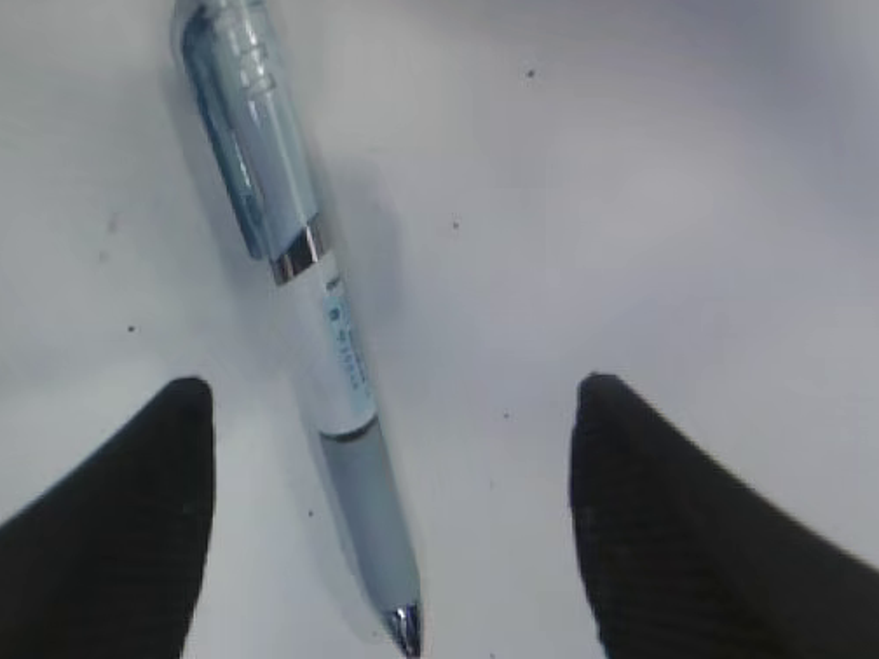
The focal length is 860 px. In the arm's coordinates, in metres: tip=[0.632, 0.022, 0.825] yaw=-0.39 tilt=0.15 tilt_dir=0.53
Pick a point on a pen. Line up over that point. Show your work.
Pen: pixel (292, 257)
Spot straight below the gripper: (371, 323)
Error right in the picture ≈ -0.015 m
Error up in the picture ≈ 0.016 m
Picture right, in the arm's axes = (cos(yaw), sin(yaw)) = (cos(-0.39), sin(-0.39)) = (0.925, -0.380)
Picture up, in the arm's axes = (-sin(yaw), cos(yaw)) = (0.380, 0.925)
Move = error right × picture right + error up × picture up = -0.015 × (0.925, -0.380) + 0.016 × (0.380, 0.925) = (-0.008, 0.021) m
Goal = tip + move = (0.632, 0.022) + (-0.008, 0.021) = (0.624, 0.043) m
Distance to move = √((-0.008)² + 0.021²) = 0.022 m
Lined up before the move (within 0.02 m)? 0.022 ≥ 0.02, so no
